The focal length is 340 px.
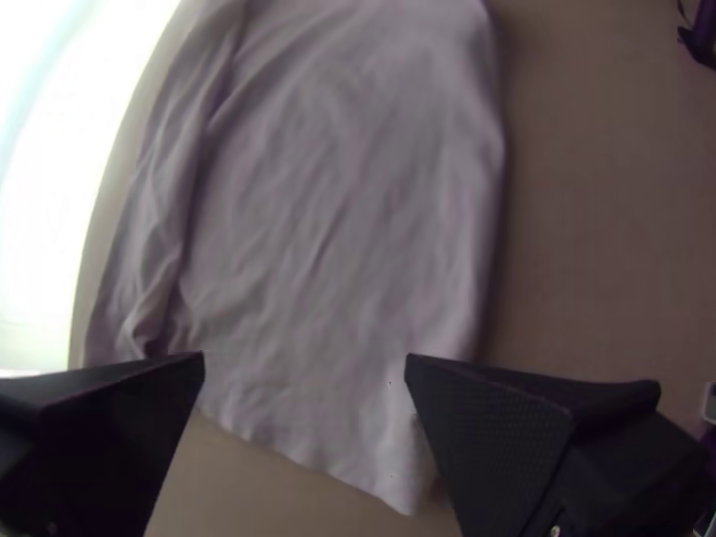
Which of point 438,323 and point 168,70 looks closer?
point 438,323

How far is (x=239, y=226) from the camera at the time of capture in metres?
0.264

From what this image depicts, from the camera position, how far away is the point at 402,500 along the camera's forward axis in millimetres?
177

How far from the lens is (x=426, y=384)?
0.098m

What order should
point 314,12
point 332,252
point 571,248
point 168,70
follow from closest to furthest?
point 571,248
point 332,252
point 314,12
point 168,70

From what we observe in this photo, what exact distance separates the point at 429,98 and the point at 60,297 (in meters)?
0.598

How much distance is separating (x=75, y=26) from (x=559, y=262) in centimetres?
80.1

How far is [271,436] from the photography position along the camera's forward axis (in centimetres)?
21.6

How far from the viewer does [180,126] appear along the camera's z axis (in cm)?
33.0

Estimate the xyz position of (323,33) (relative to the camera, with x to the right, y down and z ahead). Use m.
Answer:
(-0.024, -0.234, 0.283)

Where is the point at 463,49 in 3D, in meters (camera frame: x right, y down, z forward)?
(0.093, -0.175, 0.228)

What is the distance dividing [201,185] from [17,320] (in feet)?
1.390

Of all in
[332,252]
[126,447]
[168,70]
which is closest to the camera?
[126,447]

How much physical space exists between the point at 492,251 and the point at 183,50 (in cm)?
48.8

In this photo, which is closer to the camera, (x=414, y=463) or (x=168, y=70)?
(x=414, y=463)

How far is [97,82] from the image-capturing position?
16.94 inches

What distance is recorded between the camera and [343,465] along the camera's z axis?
0.639 ft

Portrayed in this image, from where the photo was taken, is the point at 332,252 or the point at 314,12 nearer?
the point at 332,252

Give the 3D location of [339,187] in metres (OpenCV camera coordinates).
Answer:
(-0.012, -0.057, 0.239)

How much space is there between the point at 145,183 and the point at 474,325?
36.3 cm

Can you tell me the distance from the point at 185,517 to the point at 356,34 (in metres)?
0.476

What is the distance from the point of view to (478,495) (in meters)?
0.066

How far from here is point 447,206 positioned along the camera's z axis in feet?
0.689
